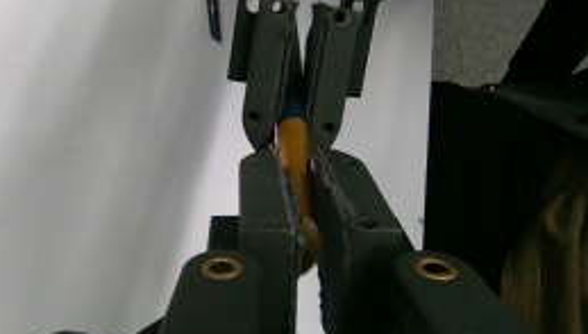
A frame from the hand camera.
### camera to the spot at <148, 253> distance pls
21.3 cm

### The spot at <148, 253> and the spot at <396, 167>: distance?
12.7 cm

### Is the camera closer to the spot at <62, 312> than to the spot at <575, 80>? Write 1 for yes and 0 for no.
1

### Tell me the distance from the viewpoint to the spot at <396, 167>.
25.2 cm

### Could you check which is nearer to the camera, the spot at <391, 301> or the spot at <303, 107>?
the spot at <391, 301>

### What's the range from the camera to the spot at <337, 310>?
8.0 cm

### Give an estimate of the distance between the spot at <303, 107> and the spot at <337, 310>.
6.0 cm

